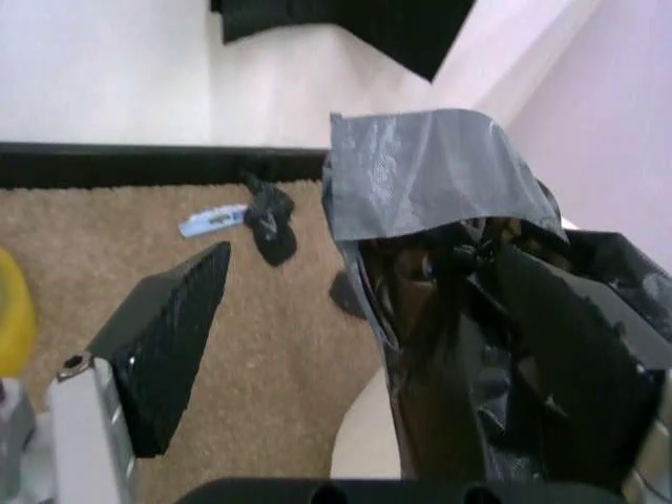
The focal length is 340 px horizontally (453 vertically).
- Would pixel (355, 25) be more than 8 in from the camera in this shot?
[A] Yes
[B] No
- [A] Yes
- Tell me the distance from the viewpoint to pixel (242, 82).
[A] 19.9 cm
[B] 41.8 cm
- [B] 41.8 cm
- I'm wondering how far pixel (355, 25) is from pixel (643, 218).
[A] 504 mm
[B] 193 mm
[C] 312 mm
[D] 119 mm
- [A] 504 mm
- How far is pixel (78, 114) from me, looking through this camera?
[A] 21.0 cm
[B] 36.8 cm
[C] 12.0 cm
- [B] 36.8 cm
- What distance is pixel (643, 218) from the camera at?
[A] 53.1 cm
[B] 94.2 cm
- [A] 53.1 cm
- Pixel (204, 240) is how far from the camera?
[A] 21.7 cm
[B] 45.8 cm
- [B] 45.8 cm
